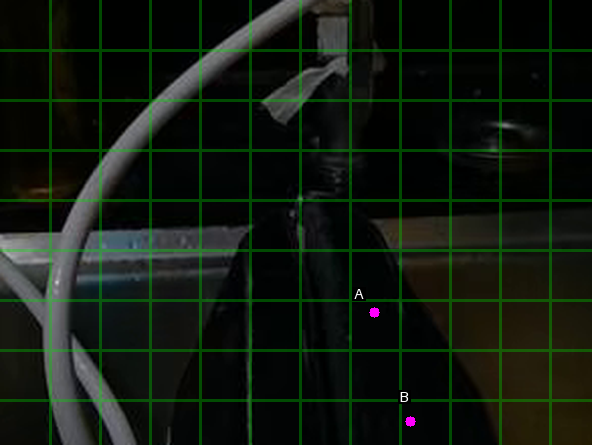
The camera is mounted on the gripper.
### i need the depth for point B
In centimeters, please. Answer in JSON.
{"result_cm": 7.1}

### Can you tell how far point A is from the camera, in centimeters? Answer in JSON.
{"result_cm": 8.0}

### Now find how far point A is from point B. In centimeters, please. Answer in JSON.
{"result_cm": 1.2}

